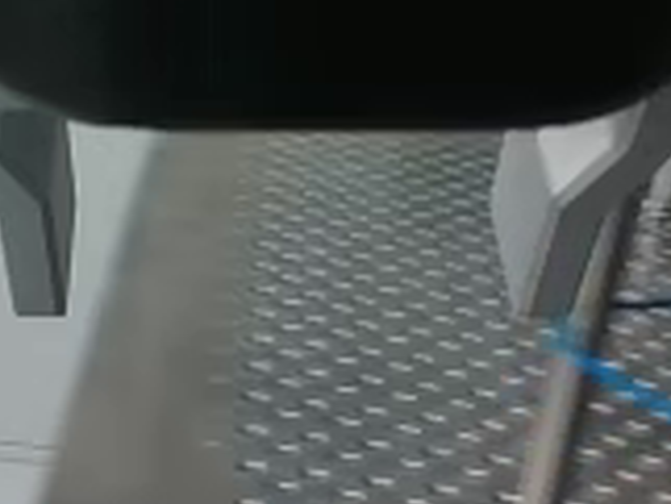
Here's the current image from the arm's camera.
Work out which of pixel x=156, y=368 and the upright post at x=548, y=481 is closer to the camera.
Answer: The upright post at x=548, y=481.
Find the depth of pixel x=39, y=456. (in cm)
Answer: 145.7 cm.
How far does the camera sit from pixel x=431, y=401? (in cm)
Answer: 45.0 cm.
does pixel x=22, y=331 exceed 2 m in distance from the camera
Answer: No.
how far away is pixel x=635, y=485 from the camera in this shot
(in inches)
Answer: 16.7 in.
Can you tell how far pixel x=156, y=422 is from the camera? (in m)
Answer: 0.416 m.
